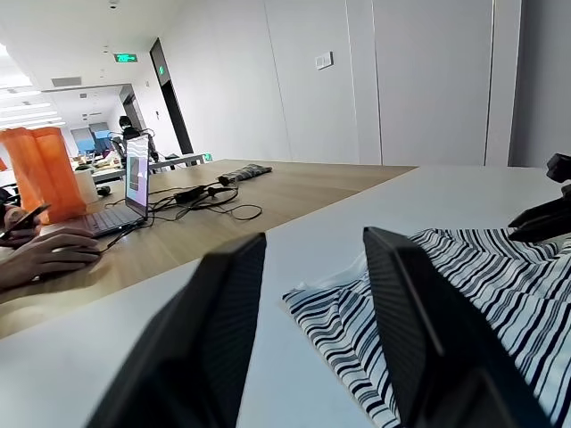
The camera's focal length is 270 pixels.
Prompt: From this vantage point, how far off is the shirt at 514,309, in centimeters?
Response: 25

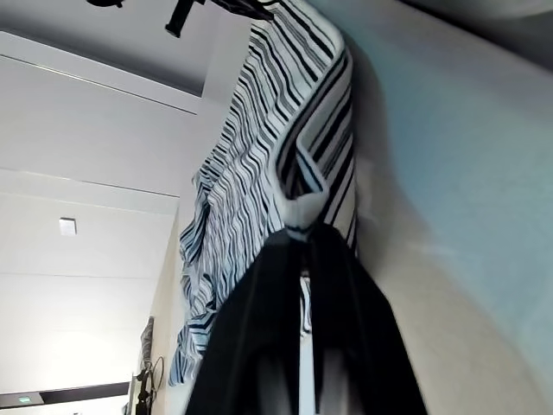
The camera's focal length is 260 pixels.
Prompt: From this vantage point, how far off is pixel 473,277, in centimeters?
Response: 9

